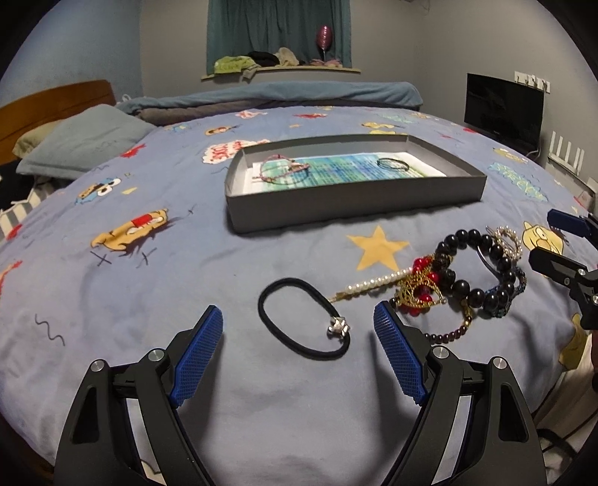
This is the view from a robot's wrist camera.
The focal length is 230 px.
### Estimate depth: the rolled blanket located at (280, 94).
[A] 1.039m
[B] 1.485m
[A]

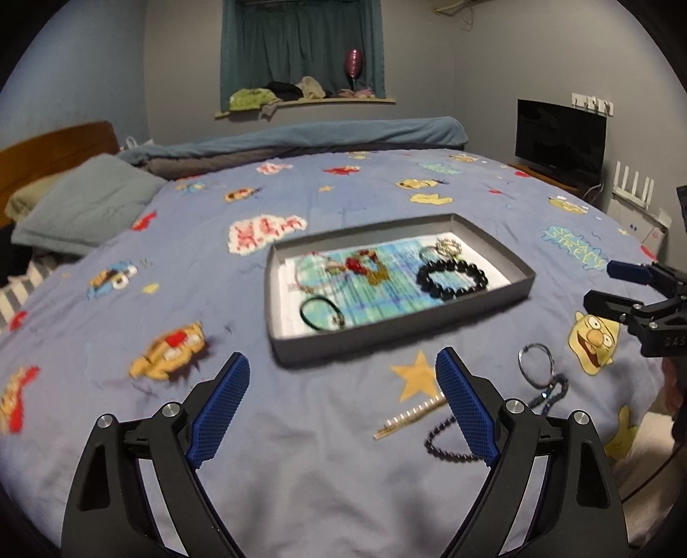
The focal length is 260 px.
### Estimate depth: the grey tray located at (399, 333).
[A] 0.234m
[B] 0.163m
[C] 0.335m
[A]

